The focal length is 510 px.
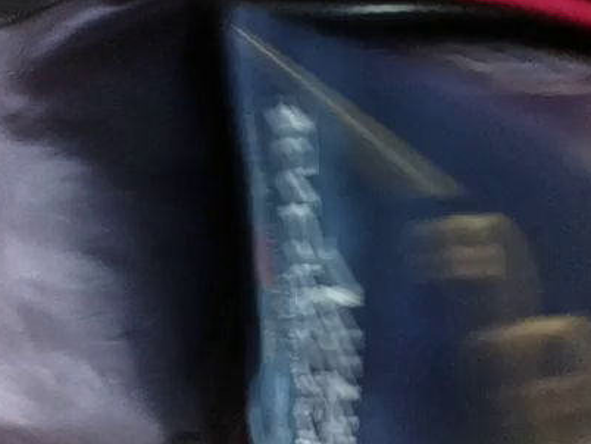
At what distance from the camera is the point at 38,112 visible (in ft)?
0.473

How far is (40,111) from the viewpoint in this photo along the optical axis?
14.4 centimetres

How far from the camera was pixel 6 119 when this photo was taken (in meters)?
0.145

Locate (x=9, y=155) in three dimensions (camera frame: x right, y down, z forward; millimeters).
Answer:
(-94, -21, 148)

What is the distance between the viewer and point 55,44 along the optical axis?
0.451 ft

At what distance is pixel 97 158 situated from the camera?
14.6cm

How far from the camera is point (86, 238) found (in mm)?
152

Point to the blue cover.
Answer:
(478, 331)

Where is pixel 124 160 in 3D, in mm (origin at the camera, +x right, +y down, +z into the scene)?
(-52, -18, 146)

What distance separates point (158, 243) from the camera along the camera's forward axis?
152 millimetres

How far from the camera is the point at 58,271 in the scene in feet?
0.508
